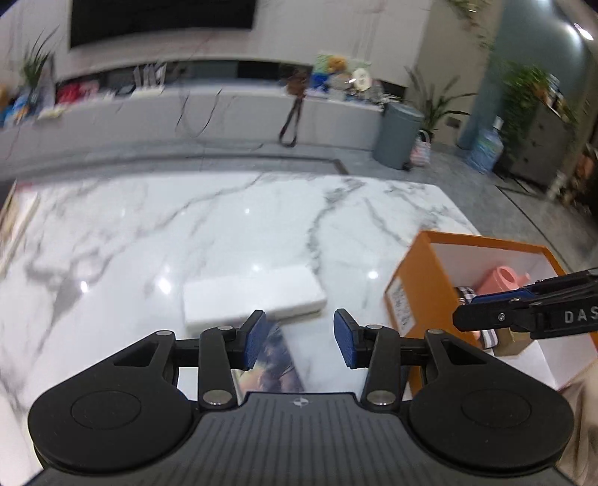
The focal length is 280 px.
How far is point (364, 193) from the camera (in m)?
0.543
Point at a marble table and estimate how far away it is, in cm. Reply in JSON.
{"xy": [187, 232], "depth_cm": 38.4}
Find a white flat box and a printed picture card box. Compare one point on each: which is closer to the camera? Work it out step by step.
White flat box: pixel (254, 297), depth ~ 28.8 cm
Printed picture card box: pixel (275, 359), depth ~ 24.7 cm
Depths: 24.7 < 28.8
Closer to the camera: printed picture card box
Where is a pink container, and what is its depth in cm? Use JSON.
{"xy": [503, 280], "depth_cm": 30.6}
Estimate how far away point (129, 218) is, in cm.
38.4
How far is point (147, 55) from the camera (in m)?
1.237
